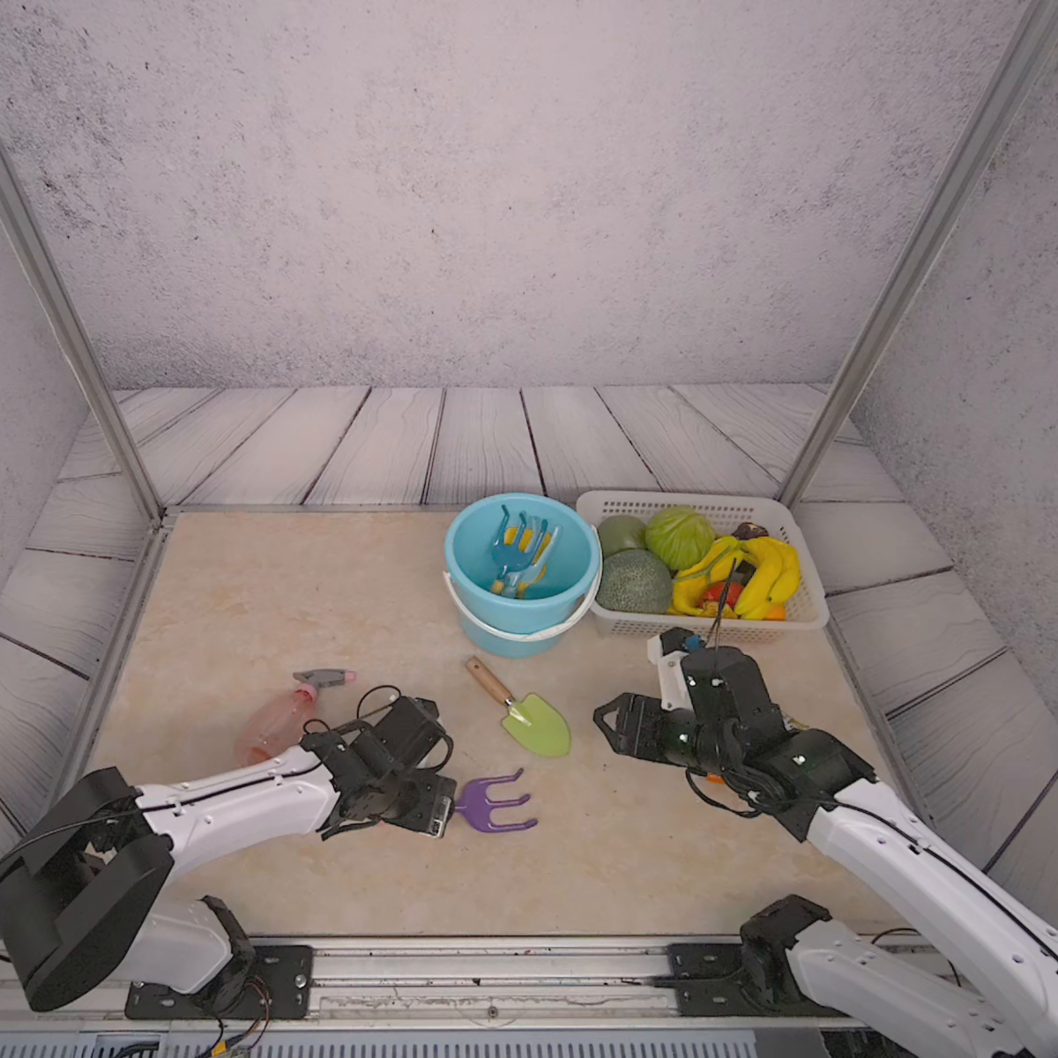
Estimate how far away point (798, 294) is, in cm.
96.2
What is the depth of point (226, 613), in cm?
109.3
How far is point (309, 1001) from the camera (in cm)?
73.9
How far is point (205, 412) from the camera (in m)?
1.118
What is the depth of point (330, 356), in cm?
104.1
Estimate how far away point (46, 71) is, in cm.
76.0
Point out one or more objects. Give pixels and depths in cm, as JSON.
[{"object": "yellow toy shovel", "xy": [542, 556], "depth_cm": 100.4}, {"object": "blue rake yellow handle", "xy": [524, 540], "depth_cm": 101.3}, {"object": "green cabbage", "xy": [678, 538], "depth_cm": 99.9}, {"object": "green trowel wooden handle", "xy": [533, 726], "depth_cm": 94.8}, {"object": "dark green melon", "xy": [631, 581], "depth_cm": 97.3}]
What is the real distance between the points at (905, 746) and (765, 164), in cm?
82.2
